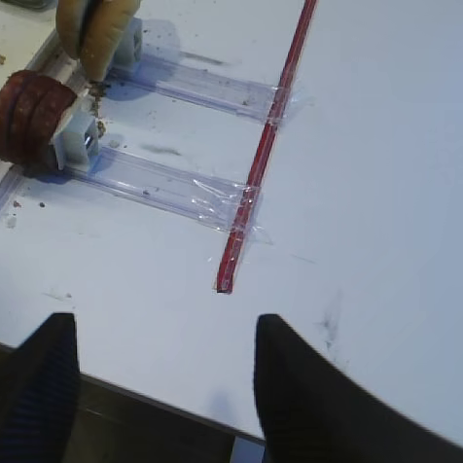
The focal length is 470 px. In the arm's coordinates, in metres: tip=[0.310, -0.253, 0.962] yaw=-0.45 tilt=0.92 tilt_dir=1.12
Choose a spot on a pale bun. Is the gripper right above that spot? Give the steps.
Pale bun: pixel (113, 15)
Spot straight below the gripper: (161, 436)
Offset right in the image ≈ -0.036 m
Offset up in the image ≈ 0.254 m
Image right, in the arm's axes = (cos(yaw), sin(yaw)) = (cos(-0.45), sin(-0.45)) = (0.900, -0.435)
Image up, in the arm's axes = (-sin(yaw), cos(yaw)) = (0.435, 0.900)
Move = offset right · image right + offset up · image up = -0.036 · (0.900, -0.435) + 0.254 · (0.435, 0.900) = (0.078, 0.244) m
Target = tip + move = (0.310, -0.253) + (0.078, 0.244) = (0.388, -0.009) m
Length of the move = √(0.078² + 0.244²) = 0.256 m
Lined up (within 0.02 m)? 0.256 ≥ 0.02, so no
